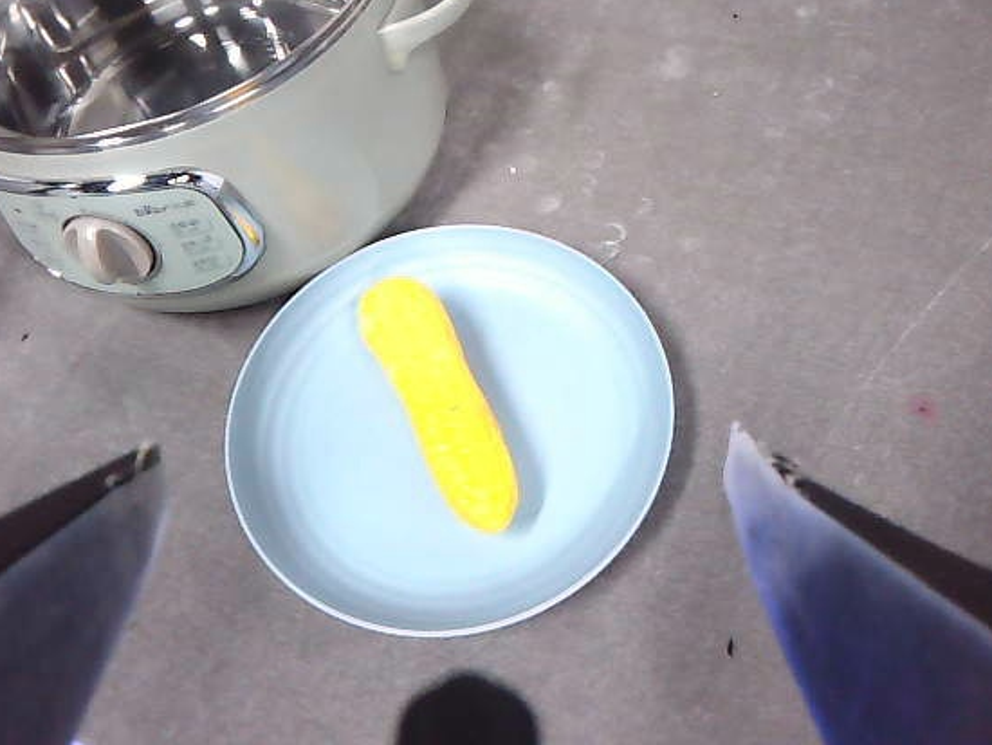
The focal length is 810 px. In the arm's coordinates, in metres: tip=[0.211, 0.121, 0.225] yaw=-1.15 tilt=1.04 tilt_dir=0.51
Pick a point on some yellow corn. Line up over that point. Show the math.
Yellow corn: pixel (406, 325)
Going straight down, the gripper lands at: (530, 732)
Error right in the image ≈ -0.044 m
Error up in the image ≈ 0.158 m
Image right, in the arm's axes = (cos(yaw), sin(yaw)) = (cos(-1.15), sin(-1.15)) = (0.408, -0.913)
Image up, in the arm's axes = (-sin(yaw), cos(yaw)) = (0.913, 0.408)
Move = error right · image right + error up · image up = -0.044 · (0.408, -0.913) + 0.158 · (0.913, 0.408) = (0.126, 0.105) m
Goal = tip + move = (0.211, 0.121) + (0.126, 0.105) = (0.337, 0.226) m
Distance to move = √(0.126² + 0.105²) = 0.164 m
Lined up before the move (within 0.02 m)? 0.164 ≥ 0.02, so no
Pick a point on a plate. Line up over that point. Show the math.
Plate: pixel (341, 509)
Going straight down, the gripper lands at: (530, 732)
Error right in the image ≈ -0.078 m
Error up in the image ≈ 0.088 m
Image right, in the arm's axes = (cos(yaw), sin(yaw)) = (cos(-1.15), sin(-1.15)) = (0.408, -0.913)
Image up, in the arm's axes = (-sin(yaw), cos(yaw)) = (0.913, 0.408)
Move = error right · image right + error up · image up = -0.078 · (0.408, -0.913) + 0.088 · (0.913, 0.408) = (0.049, 0.107) m
Goal = tip + move = (0.211, 0.121) + (0.049, 0.107) = (0.260, 0.228) m
Distance to move = √(0.049² + 0.107²) = 0.118 m
Lined up before the move (within 0.02 m)? 0.118 ≥ 0.02, so no
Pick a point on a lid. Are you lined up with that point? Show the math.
Lid: pixel (134, 40)
Going straight down, the gripper lands at: (530, 732)
Error right in the image ≈ -0.211 m
Error up in the image ≈ 0.363 m
Image right, in the arm's axes = (cos(yaw), sin(yaw)) = (cos(-1.15), sin(-1.15)) = (0.408, -0.913)
Image up, in the arm's axes = (-sin(yaw), cos(yaw)) = (0.913, 0.408)
Move = error right · image right + error up · image up = -0.211 · (0.408, -0.913) + 0.363 · (0.913, 0.408) = (0.245, 0.341) m
Goal = tip + move = (0.211, 0.121) + (0.245, 0.341) = (0.456, 0.462) m
Distance to move = √(0.245² + 0.341²) = 0.420 m
Lined up (within 0.02 m)? 0.420 ≥ 0.02, so no
